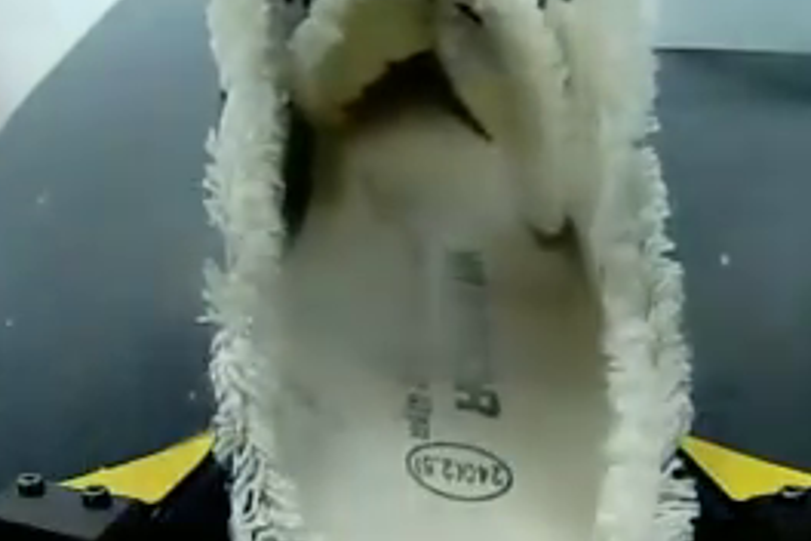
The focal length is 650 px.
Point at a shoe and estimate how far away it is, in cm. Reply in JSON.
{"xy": [443, 287], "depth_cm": 13.5}
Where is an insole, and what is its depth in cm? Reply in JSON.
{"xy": [443, 382], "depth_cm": 11.3}
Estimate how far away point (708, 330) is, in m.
0.164
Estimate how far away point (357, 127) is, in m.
0.155
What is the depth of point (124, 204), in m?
0.212
